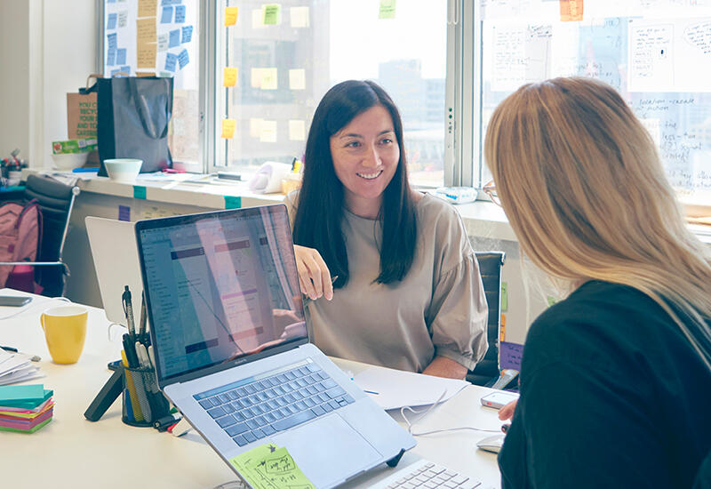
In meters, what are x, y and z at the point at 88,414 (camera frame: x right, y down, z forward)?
(-0.47, 0.30, 1.25)

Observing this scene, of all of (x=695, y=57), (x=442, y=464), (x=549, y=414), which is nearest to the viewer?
(x=549, y=414)

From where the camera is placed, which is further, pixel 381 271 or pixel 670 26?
pixel 670 26

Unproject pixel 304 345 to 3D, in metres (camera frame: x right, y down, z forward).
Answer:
(-0.09, 0.18, 1.26)

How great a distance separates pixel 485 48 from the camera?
8.82ft

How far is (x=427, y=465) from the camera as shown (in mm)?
1050

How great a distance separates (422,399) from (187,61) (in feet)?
9.47

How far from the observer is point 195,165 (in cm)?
375

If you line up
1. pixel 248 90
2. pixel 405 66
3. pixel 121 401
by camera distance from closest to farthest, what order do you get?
pixel 121 401, pixel 405 66, pixel 248 90

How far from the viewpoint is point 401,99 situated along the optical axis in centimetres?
290

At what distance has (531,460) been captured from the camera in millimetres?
744

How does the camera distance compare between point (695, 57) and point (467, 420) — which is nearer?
point (467, 420)

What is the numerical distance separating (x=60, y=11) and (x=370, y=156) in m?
2.89

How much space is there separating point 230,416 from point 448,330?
2.59 ft

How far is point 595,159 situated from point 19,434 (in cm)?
101

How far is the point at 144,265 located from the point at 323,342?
2.47 ft

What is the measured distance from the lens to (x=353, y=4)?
3016mm

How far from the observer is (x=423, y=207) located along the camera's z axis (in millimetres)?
1831

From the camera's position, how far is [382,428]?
1.11 meters

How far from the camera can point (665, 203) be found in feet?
2.76

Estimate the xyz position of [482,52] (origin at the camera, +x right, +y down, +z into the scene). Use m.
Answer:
(0.49, -0.74, 2.70)

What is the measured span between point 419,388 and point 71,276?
2.93 m

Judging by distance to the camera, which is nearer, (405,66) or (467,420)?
(467,420)
